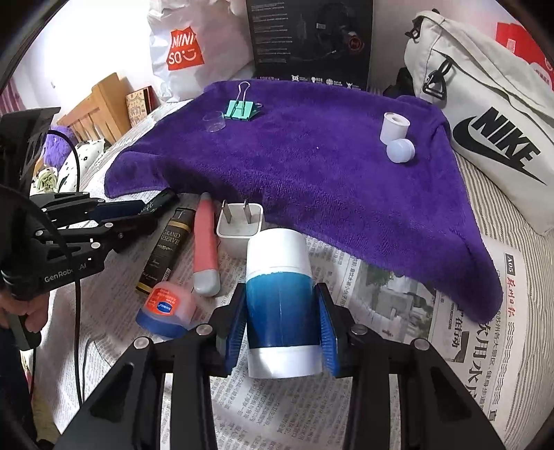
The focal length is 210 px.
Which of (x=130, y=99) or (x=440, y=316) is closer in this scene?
(x=440, y=316)

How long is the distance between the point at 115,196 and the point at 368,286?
0.900 ft

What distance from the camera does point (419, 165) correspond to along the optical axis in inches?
6.93

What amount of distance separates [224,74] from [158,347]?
42.3 cm

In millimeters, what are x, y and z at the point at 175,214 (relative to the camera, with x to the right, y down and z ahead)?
(-88, -18, 160)

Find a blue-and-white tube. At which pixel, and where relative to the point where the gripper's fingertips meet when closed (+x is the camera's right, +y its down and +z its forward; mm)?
(281, 301), offset (-1, -7, -37)

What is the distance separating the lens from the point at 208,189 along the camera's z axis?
6.36 inches

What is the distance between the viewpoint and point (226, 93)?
26.9cm

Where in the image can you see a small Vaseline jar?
(170, 308)

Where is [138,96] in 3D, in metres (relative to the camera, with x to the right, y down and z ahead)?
(-0.522, -0.507, 0.514)

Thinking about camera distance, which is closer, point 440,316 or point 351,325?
point 351,325

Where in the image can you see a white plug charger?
(239,227)

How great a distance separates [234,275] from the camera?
0.445ft

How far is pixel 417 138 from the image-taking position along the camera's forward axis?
0.651ft

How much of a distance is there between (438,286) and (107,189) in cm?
33.9

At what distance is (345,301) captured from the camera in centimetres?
12.1

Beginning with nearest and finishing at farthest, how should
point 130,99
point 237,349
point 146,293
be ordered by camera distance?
point 237,349 → point 146,293 → point 130,99

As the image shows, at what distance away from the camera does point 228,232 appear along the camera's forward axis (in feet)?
0.40

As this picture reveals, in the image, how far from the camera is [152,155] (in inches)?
6.56

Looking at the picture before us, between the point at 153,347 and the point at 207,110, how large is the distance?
0.972 ft

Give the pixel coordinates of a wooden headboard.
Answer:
(94, 107)
